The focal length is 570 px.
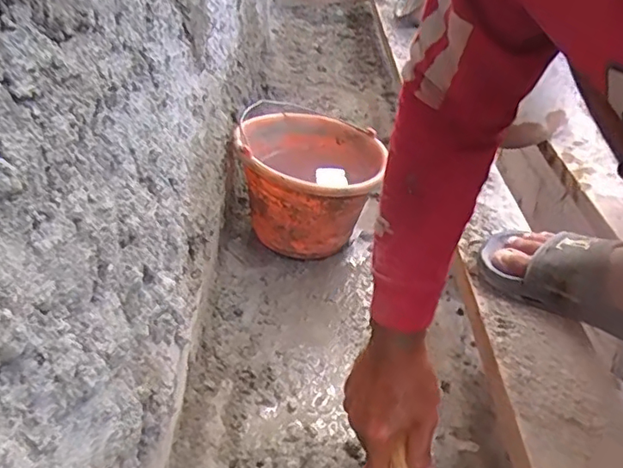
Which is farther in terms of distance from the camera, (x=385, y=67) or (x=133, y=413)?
(x=385, y=67)

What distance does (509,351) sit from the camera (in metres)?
0.536

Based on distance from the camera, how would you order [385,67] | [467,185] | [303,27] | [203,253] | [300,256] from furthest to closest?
[303,27] → [385,67] → [300,256] → [203,253] → [467,185]

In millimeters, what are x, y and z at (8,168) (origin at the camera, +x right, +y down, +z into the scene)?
(-145, -32, 279)

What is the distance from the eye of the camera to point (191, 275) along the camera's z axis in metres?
0.608

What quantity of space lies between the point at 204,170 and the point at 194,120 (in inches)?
2.55

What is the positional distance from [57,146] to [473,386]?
555 millimetres

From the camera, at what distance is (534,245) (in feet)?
2.021

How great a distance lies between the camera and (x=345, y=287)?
32.75 inches

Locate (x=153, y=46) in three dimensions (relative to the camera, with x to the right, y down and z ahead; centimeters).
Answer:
(-14.6, -17.3, 53.1)

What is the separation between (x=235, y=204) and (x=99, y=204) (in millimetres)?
564

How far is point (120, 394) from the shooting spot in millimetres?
414

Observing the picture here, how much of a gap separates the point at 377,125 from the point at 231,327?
29.98 inches

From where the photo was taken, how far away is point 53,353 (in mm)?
322

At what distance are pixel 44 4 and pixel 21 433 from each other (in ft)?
0.765

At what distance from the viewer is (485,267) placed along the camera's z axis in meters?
0.612

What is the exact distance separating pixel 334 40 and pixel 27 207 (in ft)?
5.128

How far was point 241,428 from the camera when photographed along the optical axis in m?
0.632

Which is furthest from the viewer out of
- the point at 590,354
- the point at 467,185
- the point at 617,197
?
the point at 617,197

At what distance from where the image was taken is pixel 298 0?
188.2cm

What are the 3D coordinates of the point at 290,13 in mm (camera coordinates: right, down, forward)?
(-69, -714, 1840)

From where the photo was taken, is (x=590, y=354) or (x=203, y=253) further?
(x=203, y=253)

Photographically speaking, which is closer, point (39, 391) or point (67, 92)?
point (39, 391)
